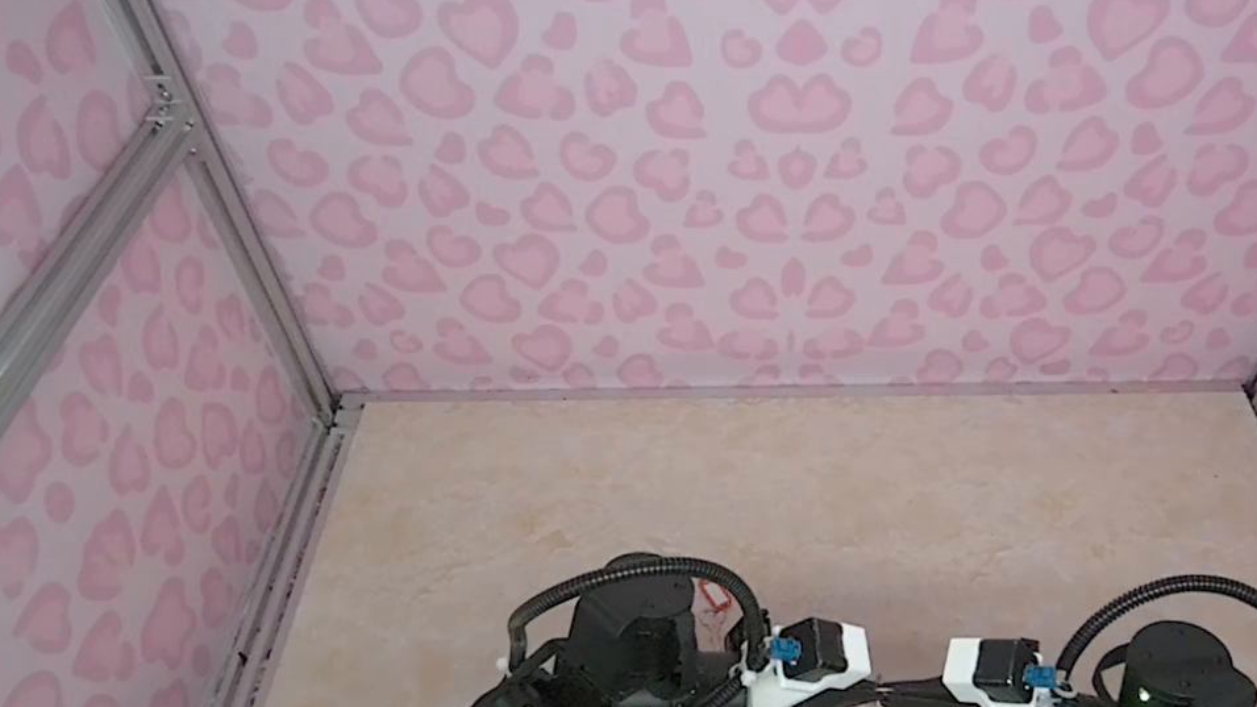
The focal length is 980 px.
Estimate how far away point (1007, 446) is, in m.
1.182
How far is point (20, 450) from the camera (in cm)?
78.2
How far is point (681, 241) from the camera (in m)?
1.098
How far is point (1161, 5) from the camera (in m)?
0.906
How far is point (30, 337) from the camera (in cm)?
72.9
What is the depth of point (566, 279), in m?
1.132
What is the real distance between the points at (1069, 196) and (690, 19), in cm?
44.1
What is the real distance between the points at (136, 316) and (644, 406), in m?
0.542
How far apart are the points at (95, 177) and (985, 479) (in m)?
0.929
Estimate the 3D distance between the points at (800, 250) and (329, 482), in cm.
61.8
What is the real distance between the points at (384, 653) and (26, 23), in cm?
61.8
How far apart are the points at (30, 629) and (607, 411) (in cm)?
62.4
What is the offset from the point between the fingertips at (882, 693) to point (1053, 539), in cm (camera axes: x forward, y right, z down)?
38.5, 24.3, -8.5
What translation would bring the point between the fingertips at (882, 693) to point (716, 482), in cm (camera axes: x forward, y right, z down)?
44.4, -13.0, -14.8
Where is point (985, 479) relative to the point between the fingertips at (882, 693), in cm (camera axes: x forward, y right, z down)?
44.5, 18.3, -15.1
